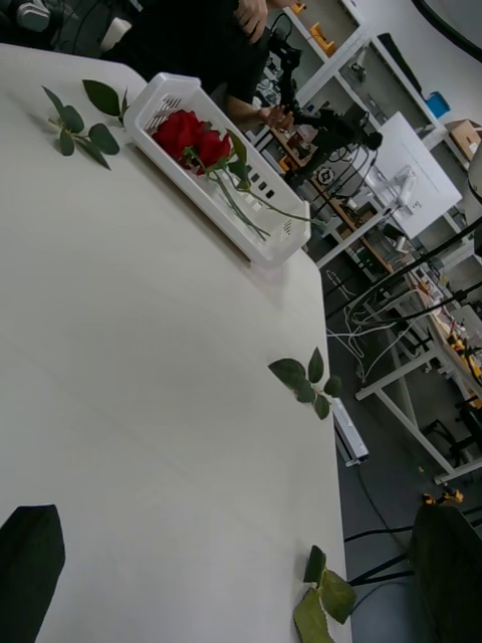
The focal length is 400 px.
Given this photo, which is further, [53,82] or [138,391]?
[53,82]

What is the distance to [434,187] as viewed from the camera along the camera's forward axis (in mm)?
2482

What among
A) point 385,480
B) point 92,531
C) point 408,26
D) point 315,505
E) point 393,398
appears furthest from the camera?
point 408,26

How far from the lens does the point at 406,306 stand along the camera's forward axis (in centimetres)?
411.6

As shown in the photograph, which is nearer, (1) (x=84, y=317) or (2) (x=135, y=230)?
(1) (x=84, y=317)

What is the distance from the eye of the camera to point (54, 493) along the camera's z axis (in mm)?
253

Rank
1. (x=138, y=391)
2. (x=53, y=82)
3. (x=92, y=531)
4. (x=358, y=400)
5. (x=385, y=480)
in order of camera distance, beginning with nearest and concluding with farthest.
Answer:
(x=92, y=531) < (x=138, y=391) < (x=53, y=82) < (x=385, y=480) < (x=358, y=400)

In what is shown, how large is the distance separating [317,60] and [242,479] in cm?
593.8

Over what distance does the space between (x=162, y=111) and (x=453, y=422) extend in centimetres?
444.7

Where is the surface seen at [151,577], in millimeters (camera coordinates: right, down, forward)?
(-60, 174, 266)

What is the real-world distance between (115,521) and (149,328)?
20.1 cm

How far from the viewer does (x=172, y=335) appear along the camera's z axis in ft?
1.457

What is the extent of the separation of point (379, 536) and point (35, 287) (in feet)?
7.312

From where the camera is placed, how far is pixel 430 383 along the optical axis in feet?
14.691

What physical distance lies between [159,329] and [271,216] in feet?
1.869

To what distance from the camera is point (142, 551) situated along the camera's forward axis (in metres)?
0.273

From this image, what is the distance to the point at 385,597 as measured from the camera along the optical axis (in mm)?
1760

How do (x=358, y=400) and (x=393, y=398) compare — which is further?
(x=393, y=398)

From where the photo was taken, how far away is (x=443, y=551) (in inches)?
3.53

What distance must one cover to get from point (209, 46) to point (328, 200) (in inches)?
68.30

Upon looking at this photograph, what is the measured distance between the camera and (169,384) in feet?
1.293

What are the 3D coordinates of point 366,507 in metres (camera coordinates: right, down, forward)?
(0.688, 1.009, 2.118)

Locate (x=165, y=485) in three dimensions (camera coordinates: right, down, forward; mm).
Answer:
(-60, 133, 319)
